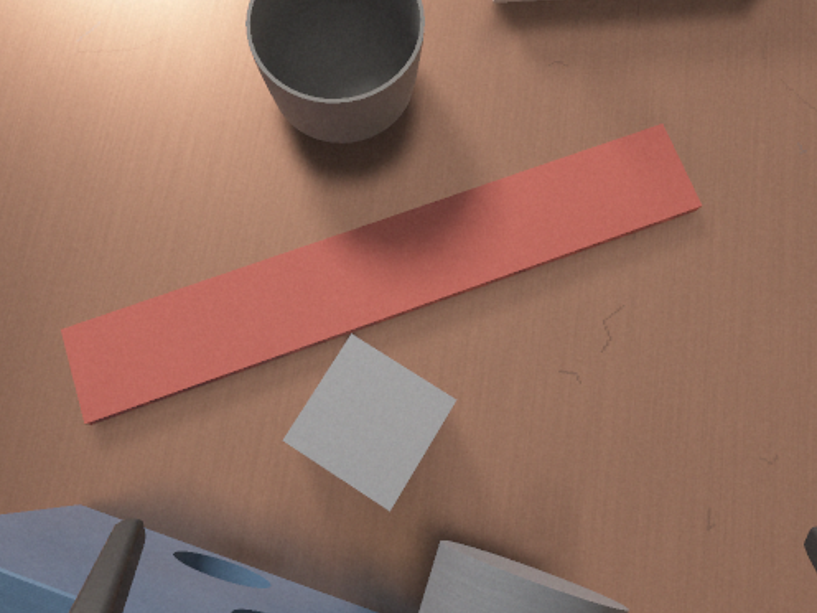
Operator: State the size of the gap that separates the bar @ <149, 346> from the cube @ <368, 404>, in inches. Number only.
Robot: 0.2
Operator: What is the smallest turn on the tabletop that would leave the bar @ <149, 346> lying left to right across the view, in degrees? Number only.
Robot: 20
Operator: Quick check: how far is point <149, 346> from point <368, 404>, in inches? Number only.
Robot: 2.8
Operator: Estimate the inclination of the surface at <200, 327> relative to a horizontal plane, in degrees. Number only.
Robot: 0
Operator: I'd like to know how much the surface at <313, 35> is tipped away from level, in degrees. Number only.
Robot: 0
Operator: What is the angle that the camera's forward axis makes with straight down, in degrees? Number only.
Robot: 11
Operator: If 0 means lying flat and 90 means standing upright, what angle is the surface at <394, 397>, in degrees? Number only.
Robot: 0
